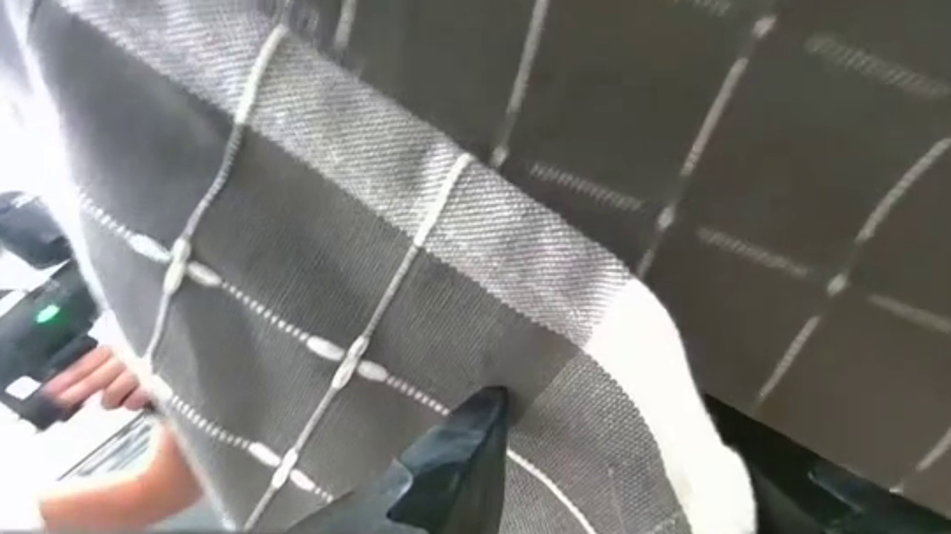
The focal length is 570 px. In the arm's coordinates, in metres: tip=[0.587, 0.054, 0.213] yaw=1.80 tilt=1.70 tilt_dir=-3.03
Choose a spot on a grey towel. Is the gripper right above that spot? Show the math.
Grey towel: at (681, 229)
Spot straight below the gripper: (590, 412)
Error right in the picture ~ 0.034 m
Error up in the picture ~ -0.006 m (measured in the arm's xy plane; from this camera angle, the point appears above the landing spot)
Picture right, in the arm's axes = (cos(yaw), sin(yaw)) = (cos(1.80), sin(1.80)) = (-0.227, 0.974)
Picture up, in the arm's axes = (-sin(yaw), cos(yaw)) = (-0.974, -0.227)
Move = error right * picture right + error up * picture up = 0.034 * (-0.227, 0.974) + (-0.006) * (-0.974, -0.227) = (-0.002, 0.034) m
Target = tip + move = (0.587, 0.054) + (-0.002, 0.034) = (0.585, 0.088) m
Distance to move = sqrt((-0.002)**2 + 0.034**2) = 0.034 m
Lined up (within 0.02 m)? 0.034 >= 0.02, so no
